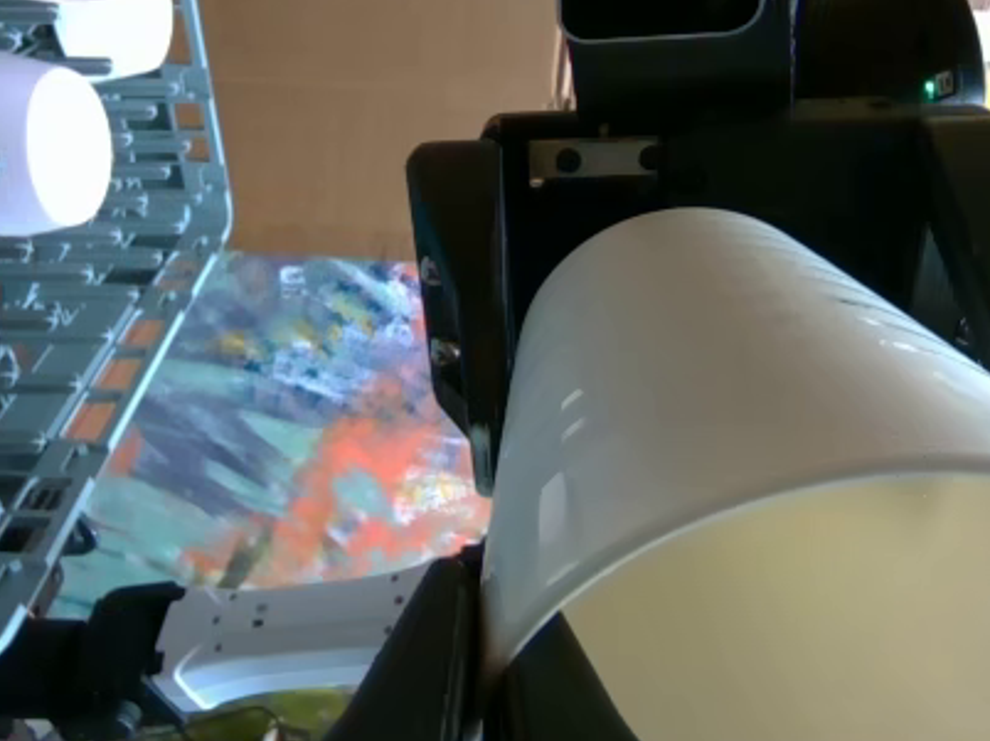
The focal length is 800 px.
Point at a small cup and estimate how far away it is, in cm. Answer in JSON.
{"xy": [28, 114], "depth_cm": 45.4}
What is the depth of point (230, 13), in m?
0.818
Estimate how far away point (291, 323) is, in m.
1.041
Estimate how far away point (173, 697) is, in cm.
47.9
